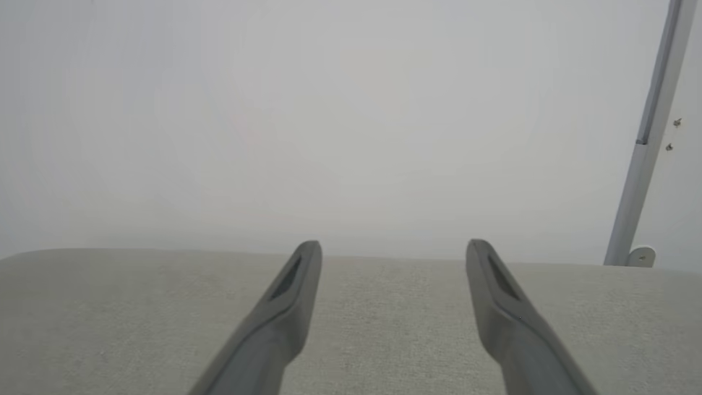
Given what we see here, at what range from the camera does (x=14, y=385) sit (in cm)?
34.2

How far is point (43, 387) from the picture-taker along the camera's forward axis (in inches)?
13.22

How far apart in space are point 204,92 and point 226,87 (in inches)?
1.54

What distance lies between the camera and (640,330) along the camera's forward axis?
1.012ft

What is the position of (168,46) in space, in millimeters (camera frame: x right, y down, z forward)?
(-271, -225, 549)

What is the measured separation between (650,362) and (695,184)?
1.449 ft

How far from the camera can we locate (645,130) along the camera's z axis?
0.510 meters

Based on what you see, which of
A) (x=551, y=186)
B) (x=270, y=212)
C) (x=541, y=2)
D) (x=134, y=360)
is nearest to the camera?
(x=134, y=360)

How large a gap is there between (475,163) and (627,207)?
11.45 inches

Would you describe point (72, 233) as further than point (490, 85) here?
Yes

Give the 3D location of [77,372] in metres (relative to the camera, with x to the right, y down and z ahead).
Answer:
(-0.247, 0.159, 0.344)

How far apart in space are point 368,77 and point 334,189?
187mm

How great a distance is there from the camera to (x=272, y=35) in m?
0.516

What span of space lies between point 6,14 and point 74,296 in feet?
1.537

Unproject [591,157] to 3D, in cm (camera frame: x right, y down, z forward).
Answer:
(35.8, -5.9, 50.0)

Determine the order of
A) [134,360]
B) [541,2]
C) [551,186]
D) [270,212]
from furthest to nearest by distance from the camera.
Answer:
[270,212] > [551,186] > [541,2] > [134,360]

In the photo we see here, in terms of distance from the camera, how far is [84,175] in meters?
0.674

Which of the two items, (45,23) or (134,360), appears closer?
(134,360)

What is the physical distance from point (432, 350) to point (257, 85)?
0.438m

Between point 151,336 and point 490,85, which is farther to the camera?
point 490,85

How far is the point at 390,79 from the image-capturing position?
51.1 cm

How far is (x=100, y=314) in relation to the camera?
0.419m

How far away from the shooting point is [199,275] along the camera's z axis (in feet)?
1.534
